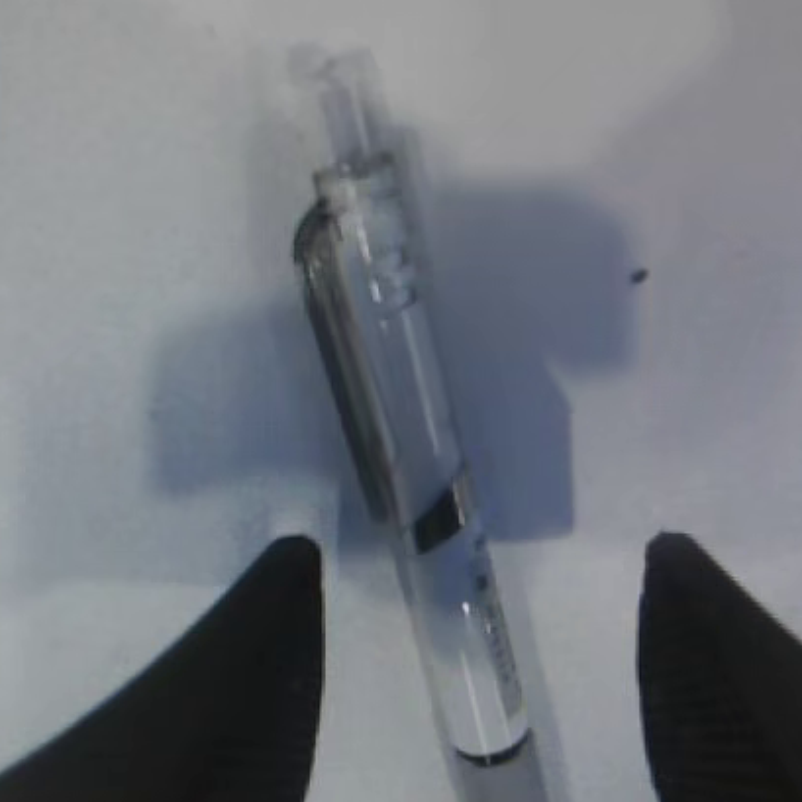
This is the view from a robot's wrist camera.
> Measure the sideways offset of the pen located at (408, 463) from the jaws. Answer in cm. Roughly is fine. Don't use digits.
Left one centimetre
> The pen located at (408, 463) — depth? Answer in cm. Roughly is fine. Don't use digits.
Thirteen centimetres
